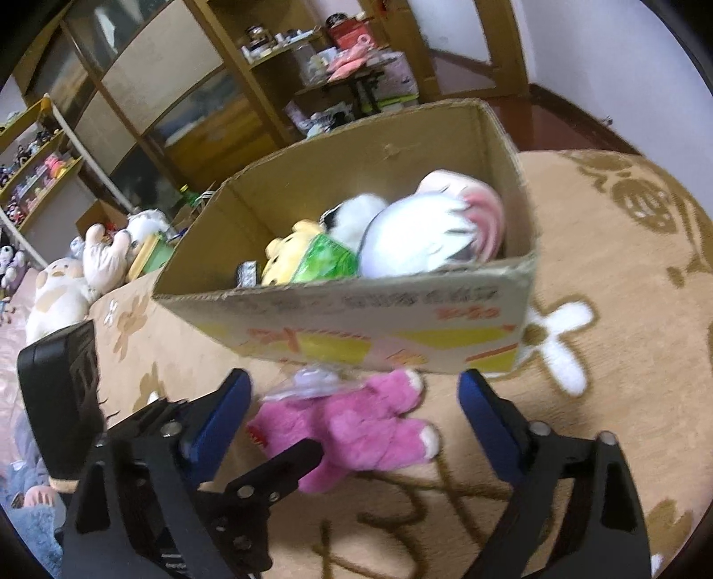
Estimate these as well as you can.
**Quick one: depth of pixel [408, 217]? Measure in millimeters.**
Somewhere near 115 mm.

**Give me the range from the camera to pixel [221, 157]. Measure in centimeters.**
Close to 120.9 cm.

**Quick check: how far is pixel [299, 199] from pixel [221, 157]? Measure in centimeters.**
About 133.6 cm apart.

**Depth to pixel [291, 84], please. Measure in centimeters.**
It's 102.0 cm away.

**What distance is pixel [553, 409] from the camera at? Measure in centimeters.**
12.1 cm or so.

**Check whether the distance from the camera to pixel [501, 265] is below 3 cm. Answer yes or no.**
No

